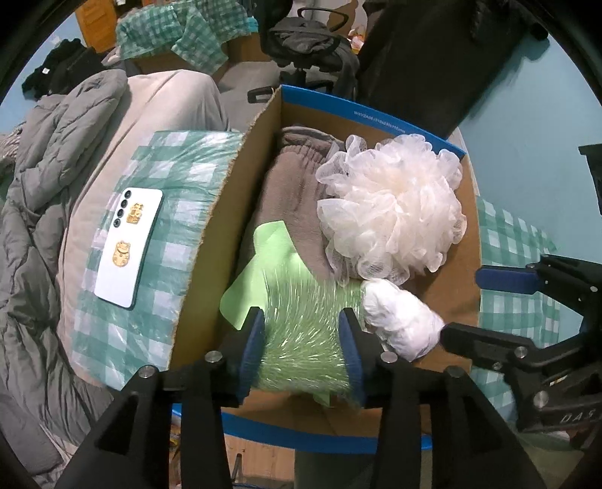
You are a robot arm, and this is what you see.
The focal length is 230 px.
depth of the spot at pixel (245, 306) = 21.9 cm
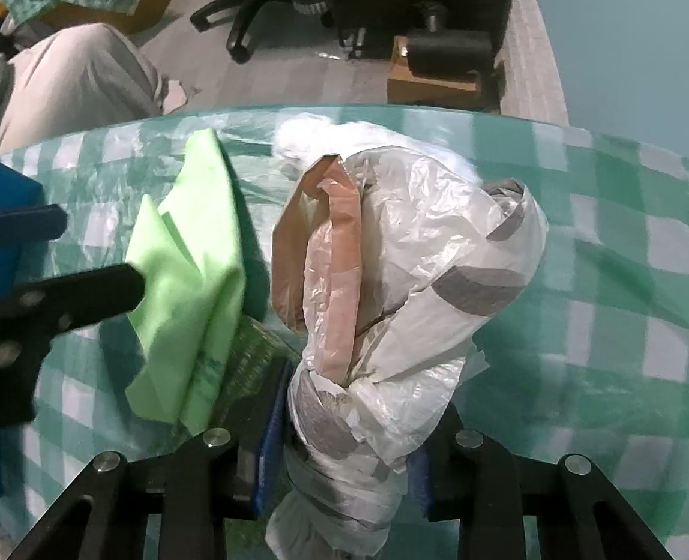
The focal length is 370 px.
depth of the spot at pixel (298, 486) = 9.7 cm
